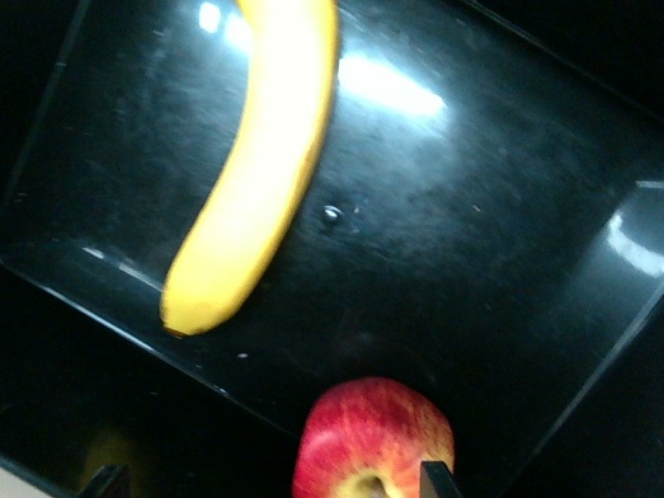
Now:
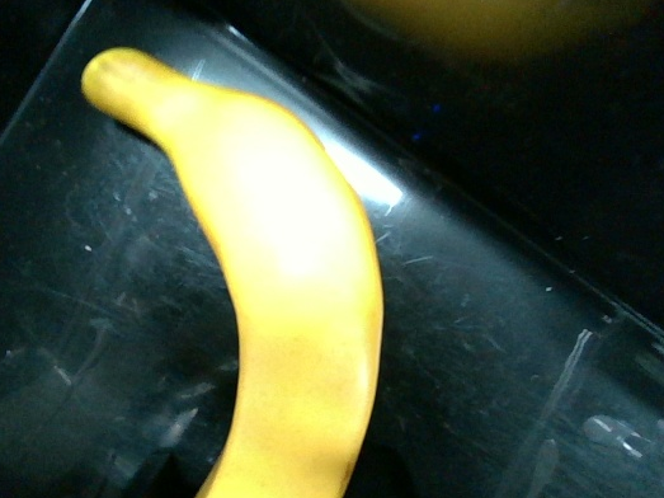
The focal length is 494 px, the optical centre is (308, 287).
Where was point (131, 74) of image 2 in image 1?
out of view
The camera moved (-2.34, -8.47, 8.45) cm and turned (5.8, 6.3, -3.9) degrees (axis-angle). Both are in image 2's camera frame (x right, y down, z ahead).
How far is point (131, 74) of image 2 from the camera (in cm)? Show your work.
Same point in image 1: out of view, so can't triangulate
Depth by eye ≈ 12.3 cm
